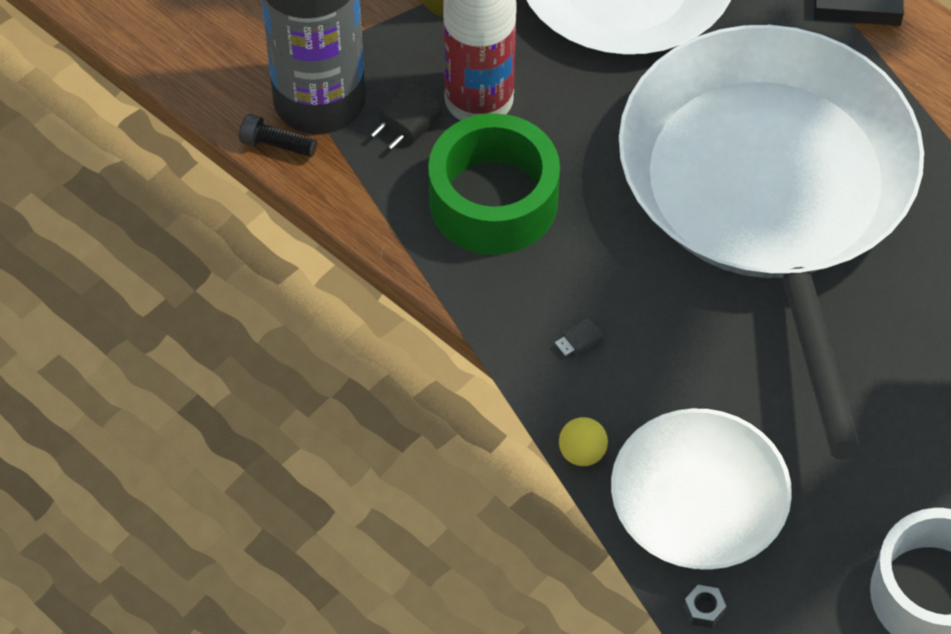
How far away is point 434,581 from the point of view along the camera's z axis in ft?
8.423

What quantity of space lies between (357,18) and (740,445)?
444 mm

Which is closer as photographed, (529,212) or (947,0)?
(529,212)

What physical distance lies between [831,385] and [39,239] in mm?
1340

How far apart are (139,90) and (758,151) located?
0.511 m

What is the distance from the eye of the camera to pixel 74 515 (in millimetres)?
2608

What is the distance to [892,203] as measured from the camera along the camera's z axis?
1.853 meters

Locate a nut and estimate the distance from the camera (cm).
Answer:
(709, 596), 169.3 cm

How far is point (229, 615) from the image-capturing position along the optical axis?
100.22 inches

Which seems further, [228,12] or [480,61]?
[228,12]

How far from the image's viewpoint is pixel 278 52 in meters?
1.837

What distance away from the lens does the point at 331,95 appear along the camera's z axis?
187.3 cm

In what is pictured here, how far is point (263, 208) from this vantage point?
9.259ft

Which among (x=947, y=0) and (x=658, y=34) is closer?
(x=658, y=34)

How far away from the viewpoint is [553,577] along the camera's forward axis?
2570mm

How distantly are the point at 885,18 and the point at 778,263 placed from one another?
26.3cm

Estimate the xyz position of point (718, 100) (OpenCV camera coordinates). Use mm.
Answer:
(199, -178, 1927)

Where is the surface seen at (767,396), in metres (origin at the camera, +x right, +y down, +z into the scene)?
(0.222, 0.060, 1.788)

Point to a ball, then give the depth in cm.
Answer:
(583, 442), 172.8 cm
